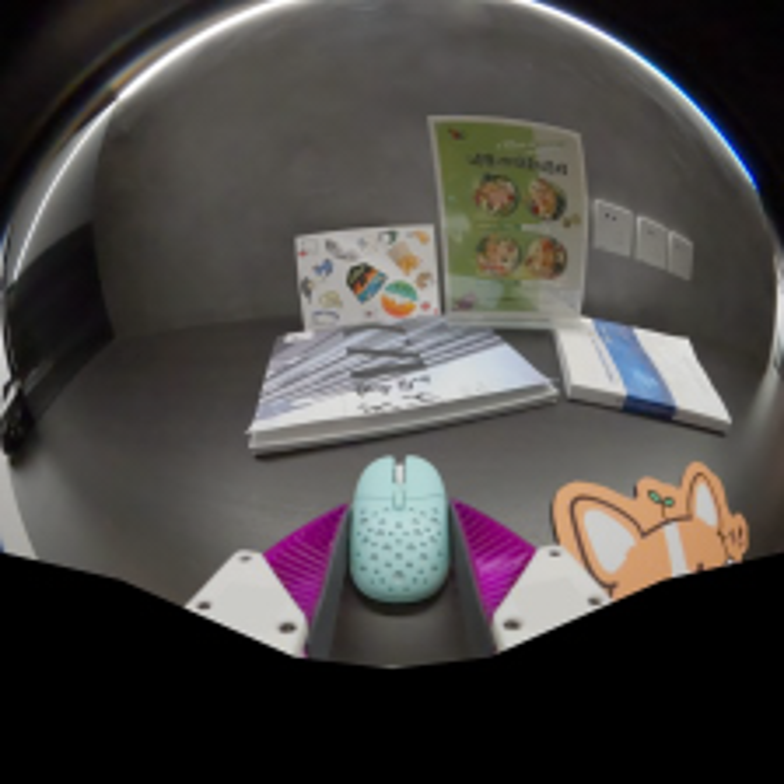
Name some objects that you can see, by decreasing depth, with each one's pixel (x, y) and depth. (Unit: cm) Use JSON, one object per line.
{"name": "white wall socket", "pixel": [614, 229], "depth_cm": 35.8}
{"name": "green menu sign", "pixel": [512, 197], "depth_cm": 31.5}
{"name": "gray white book", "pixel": [348, 383], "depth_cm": 31.4}

